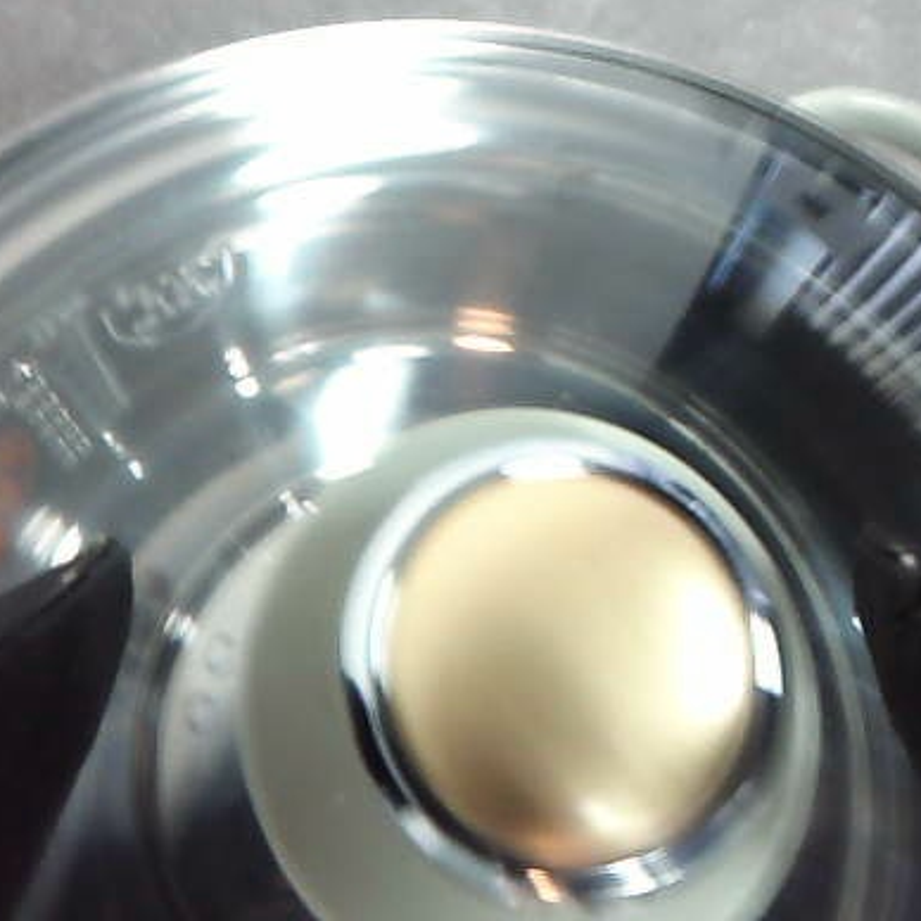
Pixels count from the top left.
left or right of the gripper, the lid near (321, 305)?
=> Horizontally, the lid near (321, 305) is offset from the gripper to the left.
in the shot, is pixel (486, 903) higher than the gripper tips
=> No.
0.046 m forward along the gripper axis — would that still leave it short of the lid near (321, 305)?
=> Yes
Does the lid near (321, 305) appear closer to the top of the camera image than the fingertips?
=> Yes.
